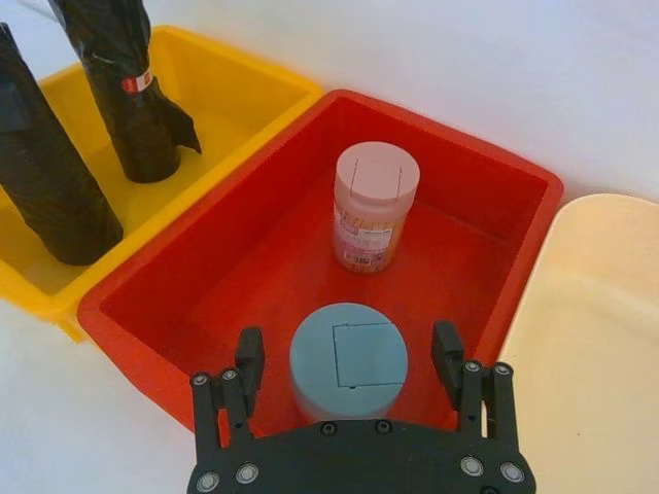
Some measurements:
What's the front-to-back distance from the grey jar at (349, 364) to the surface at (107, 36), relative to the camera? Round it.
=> 7 centimetres.
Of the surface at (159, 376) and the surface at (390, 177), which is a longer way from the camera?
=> The surface at (390, 177).
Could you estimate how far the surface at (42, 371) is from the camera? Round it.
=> 24 centimetres.
